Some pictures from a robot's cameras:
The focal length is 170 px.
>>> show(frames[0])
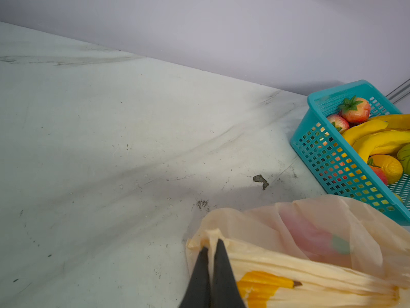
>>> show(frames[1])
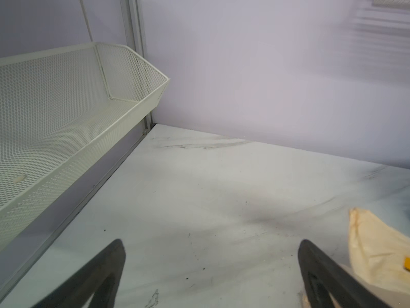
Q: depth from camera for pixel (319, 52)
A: Roughly 0.381 m from the viewpoint.
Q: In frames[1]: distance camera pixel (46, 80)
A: The depth is 0.247 m.
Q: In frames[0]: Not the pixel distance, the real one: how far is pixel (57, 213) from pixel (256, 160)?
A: I'd say 0.299 m.
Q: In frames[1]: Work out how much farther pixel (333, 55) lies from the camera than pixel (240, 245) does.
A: It's 0.088 m deeper.
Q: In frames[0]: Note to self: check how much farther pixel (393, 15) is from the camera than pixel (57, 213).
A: Close to 0.174 m.
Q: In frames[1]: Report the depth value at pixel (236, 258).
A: Looks like 0.275 m.
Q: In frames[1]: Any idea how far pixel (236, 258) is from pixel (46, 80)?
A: approx 0.367 m
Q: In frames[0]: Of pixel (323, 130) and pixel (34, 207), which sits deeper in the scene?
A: Pixel (323, 130) sits farther back.
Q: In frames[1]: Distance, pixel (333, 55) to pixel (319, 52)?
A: That's roughly 0.032 m.
